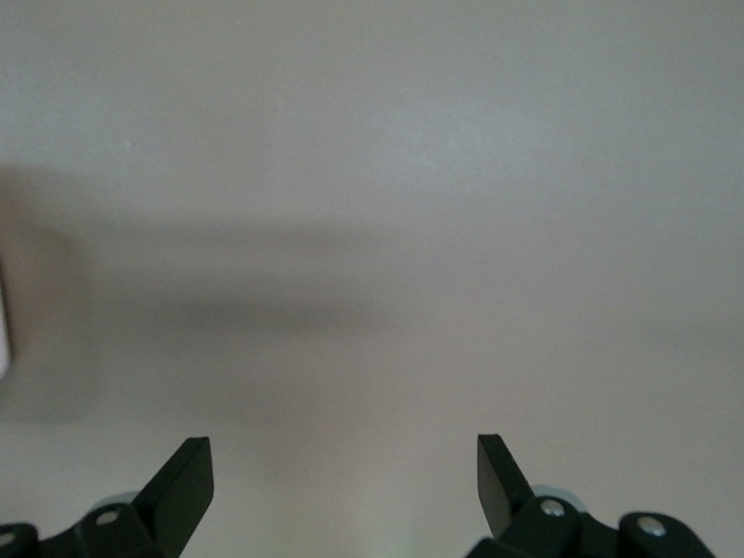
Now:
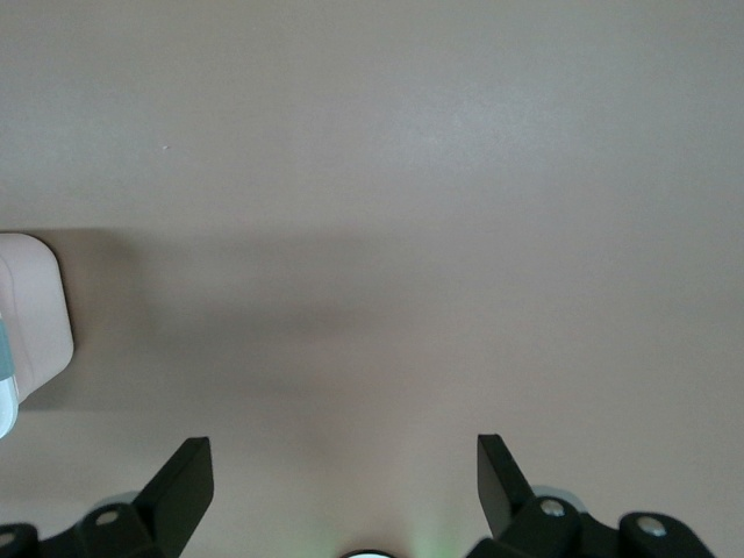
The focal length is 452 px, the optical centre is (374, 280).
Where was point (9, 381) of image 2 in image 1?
out of view
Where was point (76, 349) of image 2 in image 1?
[13, 355]
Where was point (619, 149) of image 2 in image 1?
[621, 183]
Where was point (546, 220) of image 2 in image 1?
[540, 253]
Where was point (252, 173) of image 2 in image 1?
[225, 179]
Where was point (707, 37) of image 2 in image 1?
[719, 74]
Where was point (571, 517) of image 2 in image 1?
on the gripper
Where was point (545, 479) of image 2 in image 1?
hidden
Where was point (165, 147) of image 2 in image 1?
[129, 142]
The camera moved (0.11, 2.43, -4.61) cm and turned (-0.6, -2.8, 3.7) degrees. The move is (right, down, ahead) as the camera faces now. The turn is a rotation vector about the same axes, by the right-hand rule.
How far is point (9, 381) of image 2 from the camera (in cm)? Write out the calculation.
Match in image 1: out of view, so can't triangulate
Depth by eye ≈ 47.8 cm
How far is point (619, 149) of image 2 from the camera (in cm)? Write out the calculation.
Match in image 1: (621, 183)
Lens distortion: small
Without the rotation = (621, 183) rotated by (0.6, 2.8, -3.7) degrees = (644, 158)
Shift in x = 644 − 619 = 25 px
Pixels from centre = 644 − 374 = 270 px
Depth = (focal length × move right − pixels from centre × move ahead) / shift = (452 × 0.11 − 270 × (-4.61)) / 25 = (49.72 − (-1244.7)) / 25 = 1294.42 / 25 = 51.8 cm
